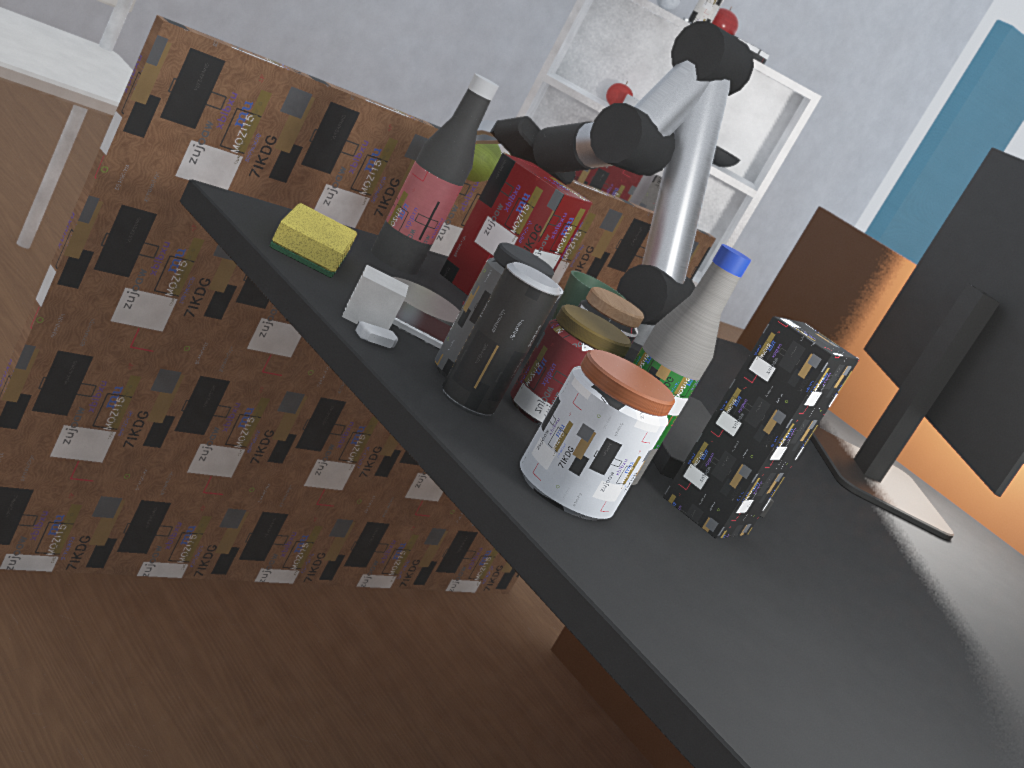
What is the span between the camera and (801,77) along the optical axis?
5657 mm

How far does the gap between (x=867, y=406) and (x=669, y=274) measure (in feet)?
1.80

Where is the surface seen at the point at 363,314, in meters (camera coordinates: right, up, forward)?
(-0.139, 0.065, 1.227)

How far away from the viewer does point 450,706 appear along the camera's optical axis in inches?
78.30

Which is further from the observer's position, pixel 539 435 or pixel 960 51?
pixel 960 51

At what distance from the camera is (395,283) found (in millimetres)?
1247

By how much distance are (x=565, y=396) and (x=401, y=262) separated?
1.561 ft

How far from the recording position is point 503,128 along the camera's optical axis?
165.5 centimetres

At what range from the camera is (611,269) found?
2.12m

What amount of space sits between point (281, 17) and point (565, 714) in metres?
2.84

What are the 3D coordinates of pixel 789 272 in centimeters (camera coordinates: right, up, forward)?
(44.4, 17.8, 209.2)

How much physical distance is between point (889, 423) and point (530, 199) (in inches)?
22.26

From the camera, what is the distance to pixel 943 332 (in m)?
1.66

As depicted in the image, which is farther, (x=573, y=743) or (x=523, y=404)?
(x=573, y=743)

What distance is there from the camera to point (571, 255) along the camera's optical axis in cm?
204.6

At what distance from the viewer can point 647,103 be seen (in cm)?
153.6

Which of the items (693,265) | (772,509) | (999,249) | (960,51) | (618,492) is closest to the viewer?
(618,492)
